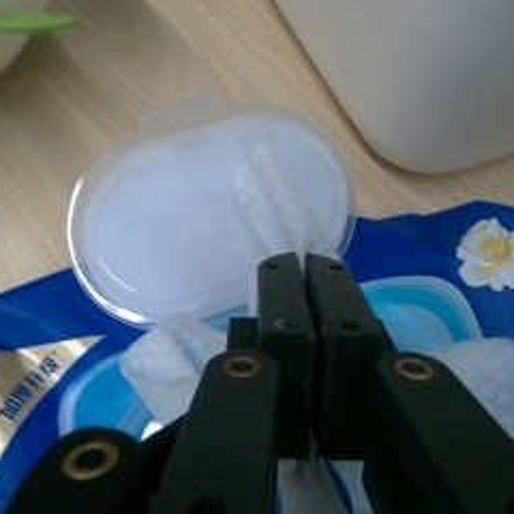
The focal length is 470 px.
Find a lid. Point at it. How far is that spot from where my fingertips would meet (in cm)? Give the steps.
Where the fingertips would meet: pixel (289, 284), depth ≈ 11.2 cm
Lid: pixel (163, 245), depth ≈ 14.0 cm
Forward = object depth − fingertip depth = 14.0 − 11.2 = 2.8 cm
Right of the fingertips ≈ -3.5 cm
Down from the fingertips ≈ -1.0 cm
Total distance = √(forward² + right² + down²) = √(2.8² + (-3.5)² + (-1.0)²) = 4.6 cm
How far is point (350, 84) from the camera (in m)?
0.188
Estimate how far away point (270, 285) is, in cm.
9.1
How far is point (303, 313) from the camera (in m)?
0.082
